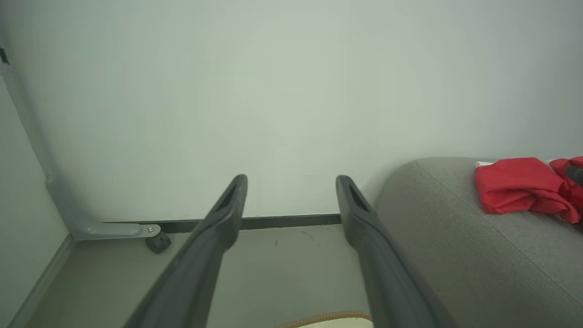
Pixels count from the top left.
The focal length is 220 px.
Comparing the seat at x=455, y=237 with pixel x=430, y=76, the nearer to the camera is the seat at x=455, y=237.
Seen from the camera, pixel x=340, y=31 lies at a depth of 484 mm.
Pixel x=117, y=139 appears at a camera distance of 507 mm.
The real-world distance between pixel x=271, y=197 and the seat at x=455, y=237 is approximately 493 mm.
